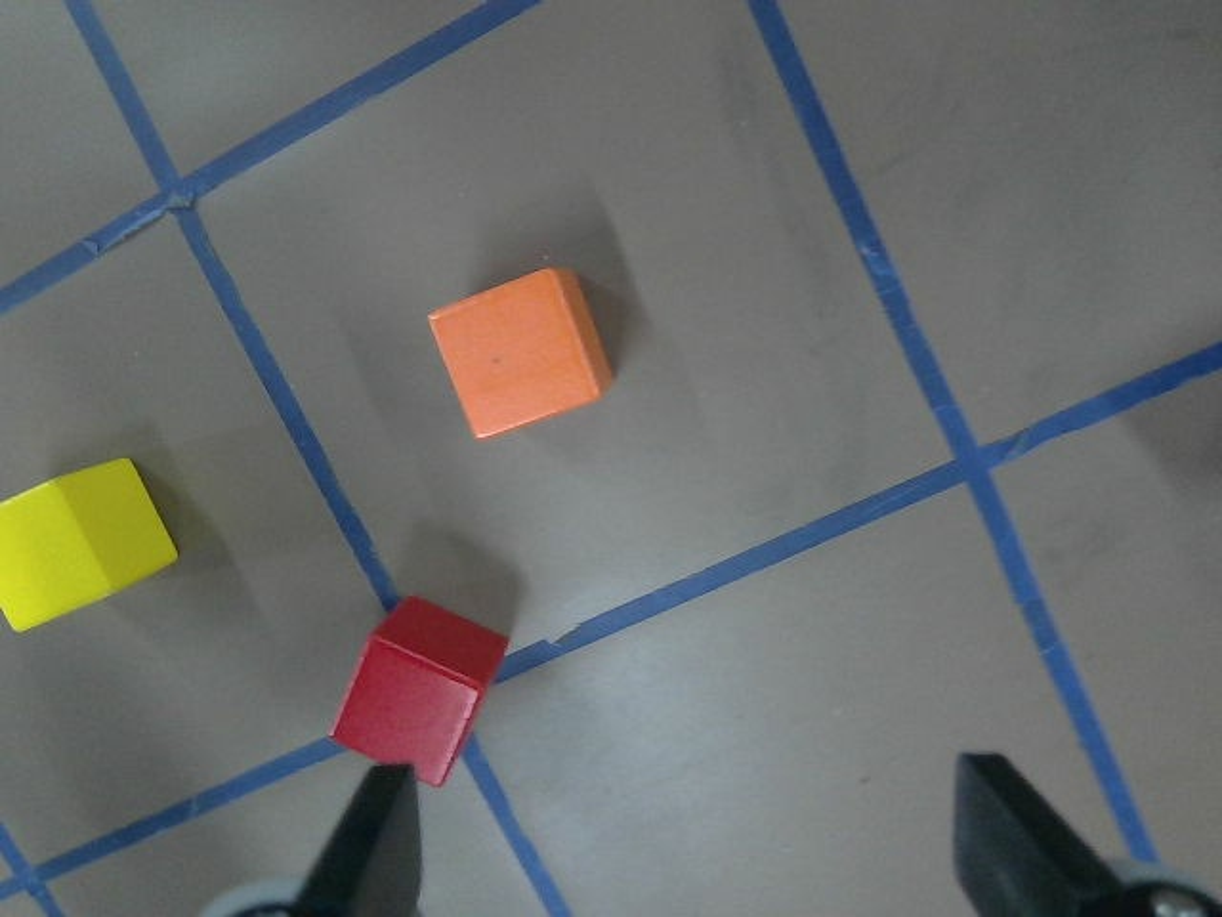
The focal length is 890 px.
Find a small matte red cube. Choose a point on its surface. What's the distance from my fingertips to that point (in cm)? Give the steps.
Where the fingertips would meet: pixel (680, 778), depth ≈ 16.0 cm
Small matte red cube: pixel (426, 669), depth ≈ 33.9 cm
Forward = object depth - fingertip depth = 33.9 - 16.0 = 17.9 cm
Right of the fingertips ≈ -8.3 cm
Down from the fingertips ≈ 2.3 cm
Distance = √(forward² + right² + down²) = √(17.9² + (-8.3)² + 2.3²) = 19.9 cm
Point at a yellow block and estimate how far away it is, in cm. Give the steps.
Position in the image: (83, 535)
Edge pixels: (47, 482), (96, 598)
Apparent size = √((96 - 47)² + (598 - 482)²) = 126 px
Physical size ≈ 4.9 cm
Depth = focal length × physical size / apparent size = 890 × 4.9 / 126 = 34.6 cm
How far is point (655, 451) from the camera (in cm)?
36.4
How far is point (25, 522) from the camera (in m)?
0.343
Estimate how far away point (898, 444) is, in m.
0.354
